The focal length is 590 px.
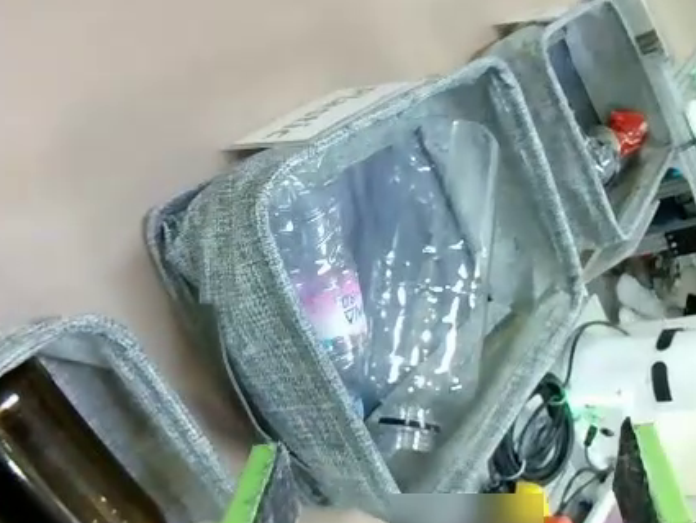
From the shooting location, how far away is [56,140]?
306 millimetres

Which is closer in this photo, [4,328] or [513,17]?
[4,328]

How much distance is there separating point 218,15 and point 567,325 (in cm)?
35.4

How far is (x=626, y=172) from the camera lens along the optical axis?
69.1 cm

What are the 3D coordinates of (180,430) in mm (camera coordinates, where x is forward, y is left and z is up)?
(256, 76, -77)

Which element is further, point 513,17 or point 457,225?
point 513,17

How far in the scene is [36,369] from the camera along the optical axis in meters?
0.236

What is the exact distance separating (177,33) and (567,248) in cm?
34.7

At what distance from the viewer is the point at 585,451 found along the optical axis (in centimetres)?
78.4

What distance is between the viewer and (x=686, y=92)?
1.496 metres

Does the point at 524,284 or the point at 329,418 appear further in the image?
the point at 524,284

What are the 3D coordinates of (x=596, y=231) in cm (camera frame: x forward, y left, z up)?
(54.3, -24.2, 3.0)

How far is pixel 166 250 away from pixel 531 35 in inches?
15.01

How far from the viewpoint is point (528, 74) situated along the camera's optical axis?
50.3 centimetres

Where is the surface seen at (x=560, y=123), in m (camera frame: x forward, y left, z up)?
(0.505, -0.192, 0.126)

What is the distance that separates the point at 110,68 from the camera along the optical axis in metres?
0.332

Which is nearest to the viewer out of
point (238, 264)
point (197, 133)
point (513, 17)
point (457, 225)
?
point (238, 264)

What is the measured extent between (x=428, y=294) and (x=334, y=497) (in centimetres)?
18.5

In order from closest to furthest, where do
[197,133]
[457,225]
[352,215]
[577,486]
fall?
1. [197,133]
2. [352,215]
3. [457,225]
4. [577,486]

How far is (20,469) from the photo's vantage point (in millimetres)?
222

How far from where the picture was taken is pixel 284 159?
26.6 cm

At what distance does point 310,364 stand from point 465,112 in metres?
0.289

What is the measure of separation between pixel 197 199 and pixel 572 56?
578mm
